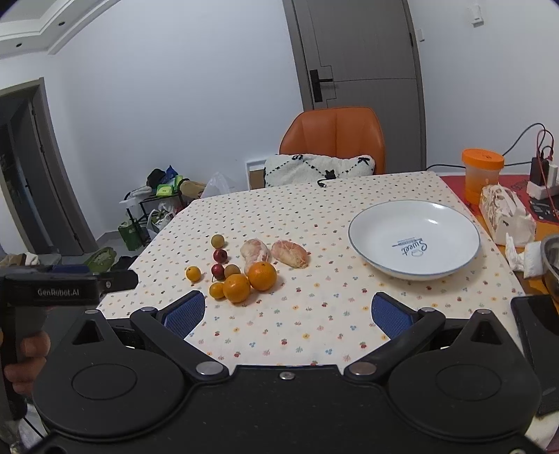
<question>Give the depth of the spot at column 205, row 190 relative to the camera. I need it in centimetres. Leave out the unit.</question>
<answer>178.5</answer>
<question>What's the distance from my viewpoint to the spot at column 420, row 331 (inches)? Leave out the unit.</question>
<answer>2.8</answer>
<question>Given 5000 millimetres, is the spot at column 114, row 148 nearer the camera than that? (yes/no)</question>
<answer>yes</answer>
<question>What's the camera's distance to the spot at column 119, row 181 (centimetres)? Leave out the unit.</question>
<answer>207.1</answer>
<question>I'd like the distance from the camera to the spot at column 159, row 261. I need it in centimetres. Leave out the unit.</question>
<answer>47.7</answer>
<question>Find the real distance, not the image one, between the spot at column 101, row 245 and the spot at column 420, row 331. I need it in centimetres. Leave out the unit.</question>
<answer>308.2</answer>
